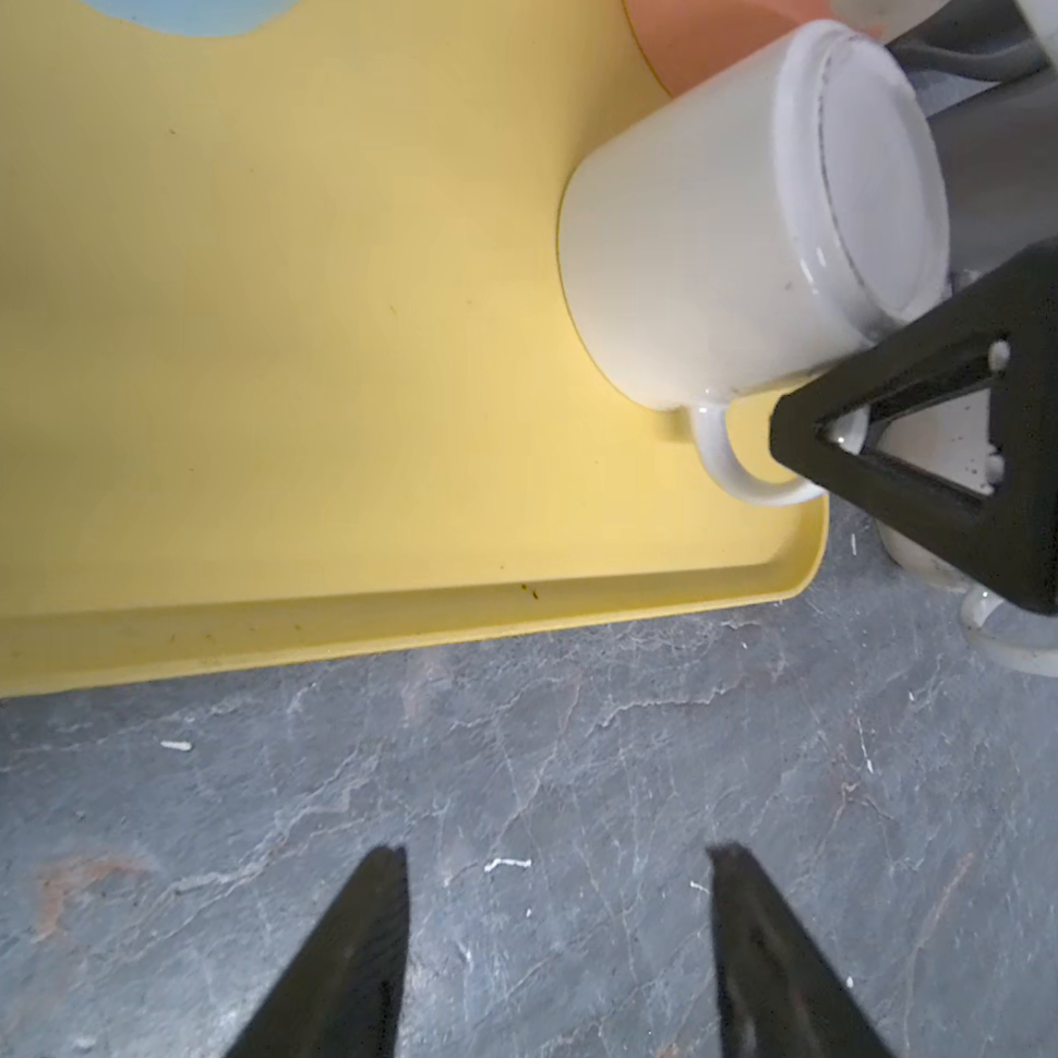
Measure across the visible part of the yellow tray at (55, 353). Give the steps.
True size ~ 12.0 cm
Edge pixels: (103, 17), (178, 673)
Apparent size = sqrt((178 - 103)**2 + (673 - 17)**2) = 660 px
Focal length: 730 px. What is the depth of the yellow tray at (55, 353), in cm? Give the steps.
Depth = focal length * true size / apparent size = 730 * 12.0 / 660 = 13.3 cm
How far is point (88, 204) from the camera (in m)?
0.140
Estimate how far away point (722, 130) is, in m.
0.182
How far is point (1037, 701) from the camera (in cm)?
45.7
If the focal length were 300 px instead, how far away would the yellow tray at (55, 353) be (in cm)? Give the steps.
Depth = focal length * true size / apparent size = 300 * 12.0 / 660 = 5.5 cm
